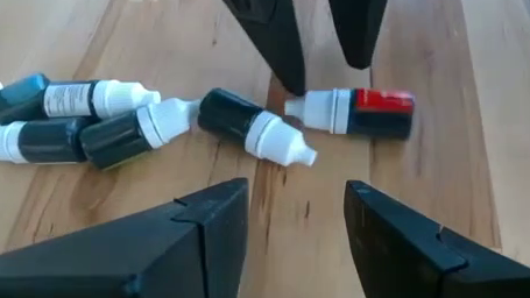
Prompt: If the red-labelled bottle @ <364, 112> and the dark bottle @ <246, 123> swapped places, which way would the red-labelled bottle @ <364, 112> have to move across the image, right or left?
Options: right | left
Response: left

Prompt: If a bug swapped left and right in a detector, which object would it wrongly call the right one, the red-labelled bottle @ <364, 112> or the dark bottle @ <246, 123>?
Options: the dark bottle | the red-labelled bottle
Response: the dark bottle

